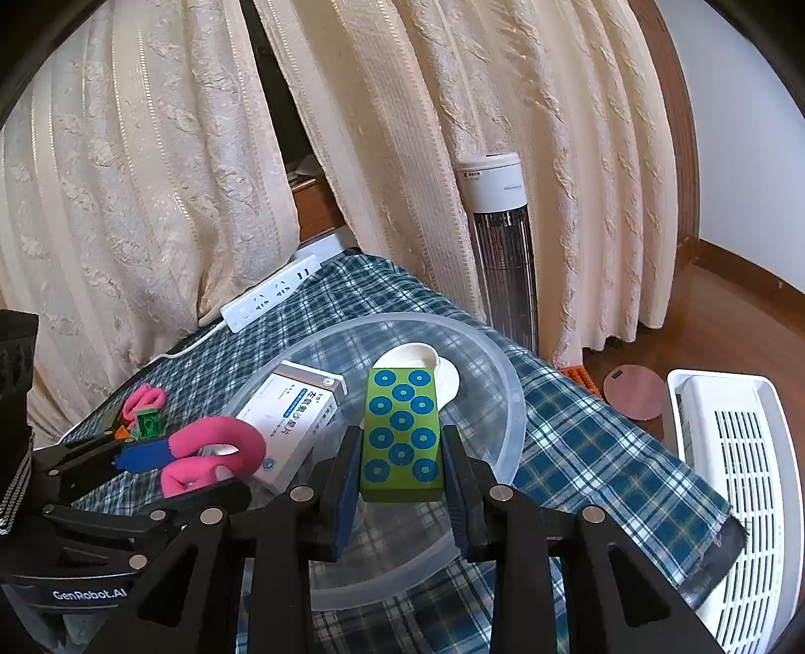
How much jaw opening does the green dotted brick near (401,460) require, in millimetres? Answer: 29 millimetres.
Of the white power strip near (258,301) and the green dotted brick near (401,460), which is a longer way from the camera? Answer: The white power strip.
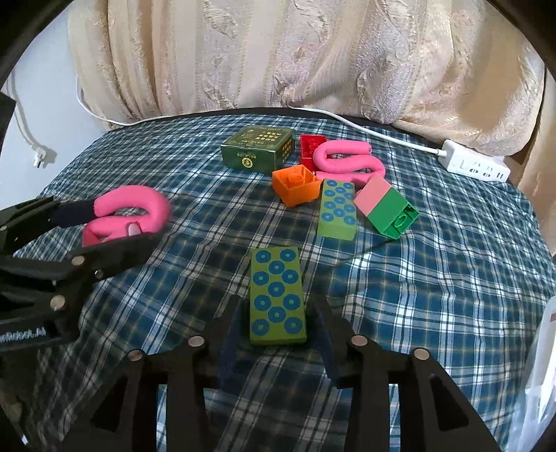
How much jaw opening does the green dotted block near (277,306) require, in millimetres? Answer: 30 millimetres.
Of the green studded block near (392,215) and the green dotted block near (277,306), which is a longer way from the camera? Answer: The green studded block.
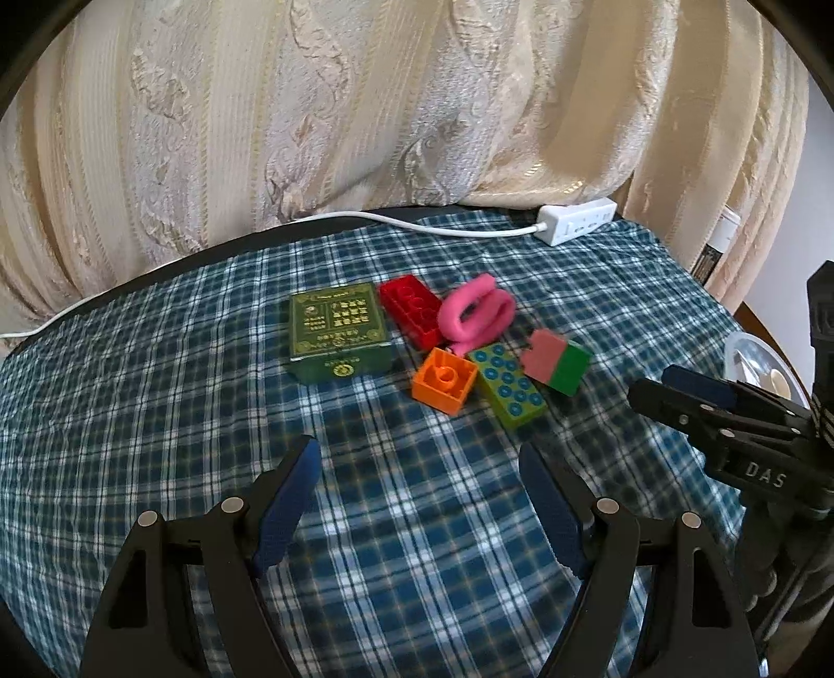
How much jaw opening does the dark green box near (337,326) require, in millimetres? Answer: 63 millimetres.
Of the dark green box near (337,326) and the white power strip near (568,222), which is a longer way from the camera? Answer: The white power strip.
